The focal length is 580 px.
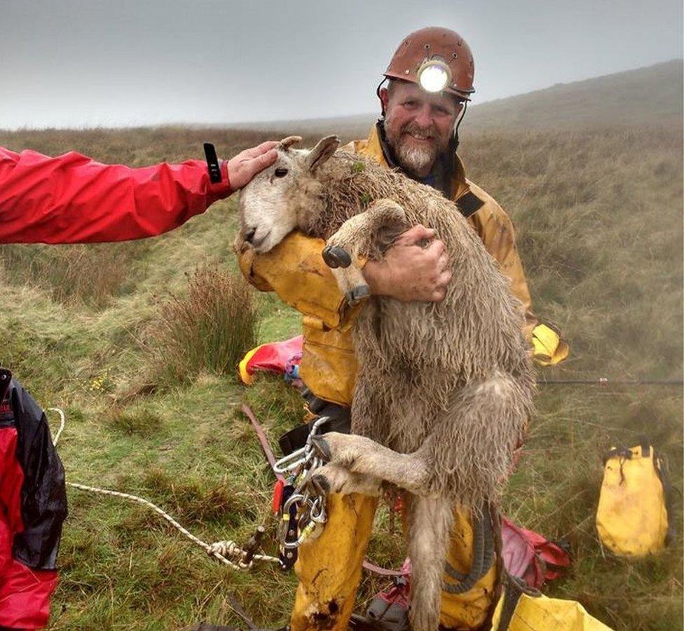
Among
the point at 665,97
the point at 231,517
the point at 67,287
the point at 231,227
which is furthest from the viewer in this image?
the point at 231,227

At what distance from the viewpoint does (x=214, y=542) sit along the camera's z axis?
158 inches

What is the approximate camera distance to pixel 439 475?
243 cm

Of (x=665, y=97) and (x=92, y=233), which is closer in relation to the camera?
(x=92, y=233)

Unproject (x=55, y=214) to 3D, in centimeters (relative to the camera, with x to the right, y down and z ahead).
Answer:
(-114, -40, 229)

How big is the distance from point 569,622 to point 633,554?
3.26 ft

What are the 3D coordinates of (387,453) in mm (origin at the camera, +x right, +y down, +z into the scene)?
(195, 589, 2449)

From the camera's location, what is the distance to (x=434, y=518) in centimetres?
254

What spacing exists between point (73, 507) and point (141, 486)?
50 centimetres

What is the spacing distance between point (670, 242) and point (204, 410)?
5477mm

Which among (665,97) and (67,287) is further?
(67,287)

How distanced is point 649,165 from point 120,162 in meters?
15.0

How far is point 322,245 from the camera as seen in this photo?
98.2 inches

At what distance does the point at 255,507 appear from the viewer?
4.36 metres

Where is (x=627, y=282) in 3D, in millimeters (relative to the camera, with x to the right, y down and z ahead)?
(3243, -378, 6535)

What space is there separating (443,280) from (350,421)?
99cm

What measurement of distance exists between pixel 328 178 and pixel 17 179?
1.24 metres

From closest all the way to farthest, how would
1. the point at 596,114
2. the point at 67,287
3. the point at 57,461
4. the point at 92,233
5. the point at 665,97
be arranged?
the point at 92,233, the point at 57,461, the point at 665,97, the point at 596,114, the point at 67,287

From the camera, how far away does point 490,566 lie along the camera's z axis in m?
2.91

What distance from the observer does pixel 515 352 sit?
8.46ft

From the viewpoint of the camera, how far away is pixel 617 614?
3059mm

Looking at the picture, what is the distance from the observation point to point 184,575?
12.0 ft

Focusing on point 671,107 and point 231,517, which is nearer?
point 231,517
